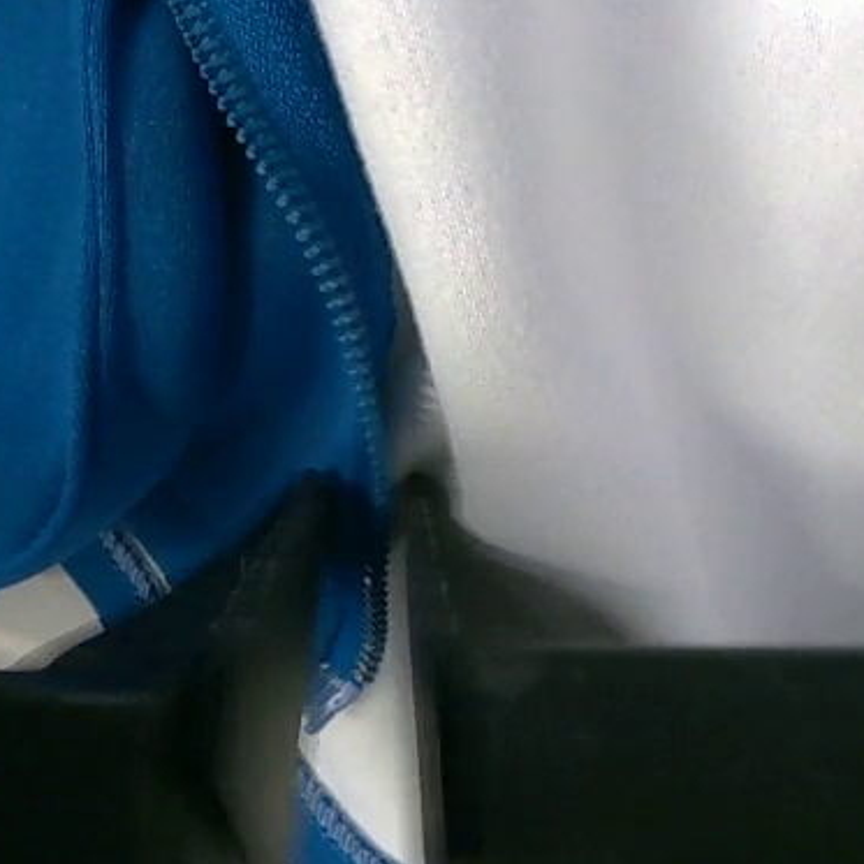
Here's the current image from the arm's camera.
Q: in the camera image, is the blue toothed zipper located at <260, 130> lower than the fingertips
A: no
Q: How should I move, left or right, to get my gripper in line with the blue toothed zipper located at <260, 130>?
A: left
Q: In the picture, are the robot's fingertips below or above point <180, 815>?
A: above
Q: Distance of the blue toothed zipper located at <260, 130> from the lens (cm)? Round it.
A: 12 cm
